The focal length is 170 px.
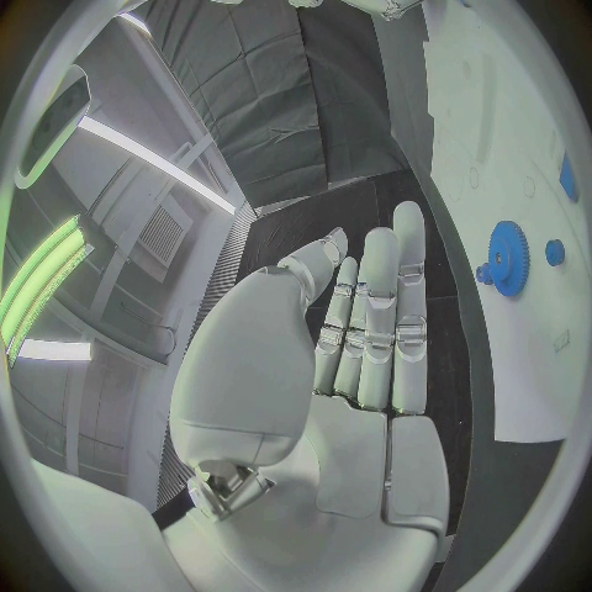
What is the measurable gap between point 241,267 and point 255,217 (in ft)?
1.381

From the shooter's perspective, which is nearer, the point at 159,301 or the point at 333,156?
the point at 333,156

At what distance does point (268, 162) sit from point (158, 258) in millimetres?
1324

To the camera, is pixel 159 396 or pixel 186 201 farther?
pixel 186 201

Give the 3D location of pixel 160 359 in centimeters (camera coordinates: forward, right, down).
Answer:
(116.3, -124.3, 44.4)

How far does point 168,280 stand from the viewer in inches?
55.32

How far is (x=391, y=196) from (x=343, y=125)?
1.423 feet

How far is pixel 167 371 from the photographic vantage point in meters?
1.125

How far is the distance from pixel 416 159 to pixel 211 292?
140.7 cm

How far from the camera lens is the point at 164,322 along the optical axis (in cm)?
131.6

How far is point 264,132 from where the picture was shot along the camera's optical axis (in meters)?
0.853

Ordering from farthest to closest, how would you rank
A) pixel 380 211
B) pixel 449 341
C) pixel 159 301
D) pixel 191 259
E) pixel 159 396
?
pixel 191 259 → pixel 159 301 → pixel 159 396 → pixel 380 211 → pixel 449 341

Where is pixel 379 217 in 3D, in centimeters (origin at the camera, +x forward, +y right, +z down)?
(79.9, 42.3, -34.1)

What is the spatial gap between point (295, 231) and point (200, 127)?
208.0 centimetres

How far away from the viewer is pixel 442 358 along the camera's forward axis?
1.740 feet

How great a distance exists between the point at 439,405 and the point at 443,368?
0.122 metres

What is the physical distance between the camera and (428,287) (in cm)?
60.5

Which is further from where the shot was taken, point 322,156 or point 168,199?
point 168,199

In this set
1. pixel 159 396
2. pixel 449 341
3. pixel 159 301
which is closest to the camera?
pixel 449 341

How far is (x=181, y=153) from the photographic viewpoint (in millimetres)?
1494

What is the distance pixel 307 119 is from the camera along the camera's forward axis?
0.750 metres

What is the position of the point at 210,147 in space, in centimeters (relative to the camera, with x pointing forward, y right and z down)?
(178.8, -124.4, -167.2)

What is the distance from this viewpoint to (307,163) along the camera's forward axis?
3.177 ft
